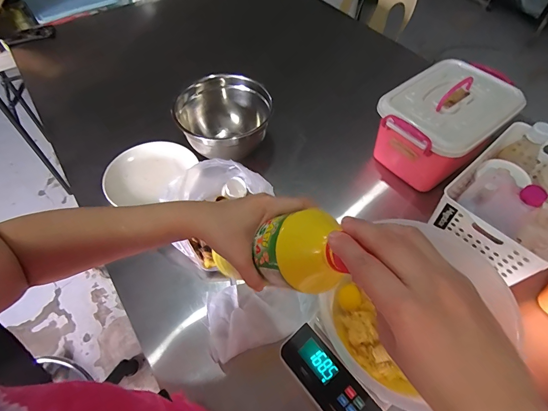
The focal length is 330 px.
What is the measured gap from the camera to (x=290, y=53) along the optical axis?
165.8cm

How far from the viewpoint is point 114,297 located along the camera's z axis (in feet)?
4.378

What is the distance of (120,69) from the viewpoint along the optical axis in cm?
148.5

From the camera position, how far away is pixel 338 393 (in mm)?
461

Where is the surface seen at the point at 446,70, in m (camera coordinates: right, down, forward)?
(0.367, -0.288, 0.705)

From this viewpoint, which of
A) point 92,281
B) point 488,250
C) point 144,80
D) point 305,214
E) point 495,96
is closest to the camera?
point 305,214

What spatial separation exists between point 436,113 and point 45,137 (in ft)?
6.381

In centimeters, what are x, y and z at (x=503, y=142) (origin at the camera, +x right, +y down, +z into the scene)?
(43.2, -11.8, 62.4)

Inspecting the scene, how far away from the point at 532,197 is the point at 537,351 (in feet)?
0.977

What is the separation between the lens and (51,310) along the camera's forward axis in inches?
51.13

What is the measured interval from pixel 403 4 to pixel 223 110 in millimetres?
1073

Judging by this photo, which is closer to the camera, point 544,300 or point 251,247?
point 251,247

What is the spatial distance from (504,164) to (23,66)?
1.414 meters

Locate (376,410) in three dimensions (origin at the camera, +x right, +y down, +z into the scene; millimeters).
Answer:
(137, 278, 445)

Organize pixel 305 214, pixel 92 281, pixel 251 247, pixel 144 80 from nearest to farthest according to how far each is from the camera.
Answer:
pixel 305 214 → pixel 251 247 → pixel 92 281 → pixel 144 80

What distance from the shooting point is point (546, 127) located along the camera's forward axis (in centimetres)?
56.4

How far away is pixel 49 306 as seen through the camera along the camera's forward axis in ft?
4.272

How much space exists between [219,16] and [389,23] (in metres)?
0.743

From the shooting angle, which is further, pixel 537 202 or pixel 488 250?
pixel 488 250

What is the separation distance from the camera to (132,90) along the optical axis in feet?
5.321

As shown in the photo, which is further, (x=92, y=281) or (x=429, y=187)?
(x=92, y=281)

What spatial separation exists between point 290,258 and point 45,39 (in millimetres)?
1195

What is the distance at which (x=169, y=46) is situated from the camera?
1420 mm
